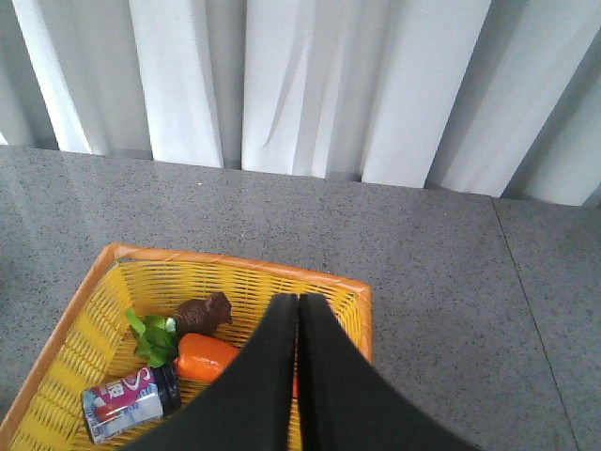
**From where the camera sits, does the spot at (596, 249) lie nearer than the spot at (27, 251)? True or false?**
false

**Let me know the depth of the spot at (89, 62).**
590 mm

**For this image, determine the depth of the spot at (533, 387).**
508 mm

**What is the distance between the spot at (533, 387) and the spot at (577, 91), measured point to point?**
381 mm

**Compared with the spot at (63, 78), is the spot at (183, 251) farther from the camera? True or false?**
false

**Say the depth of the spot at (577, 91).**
612 mm

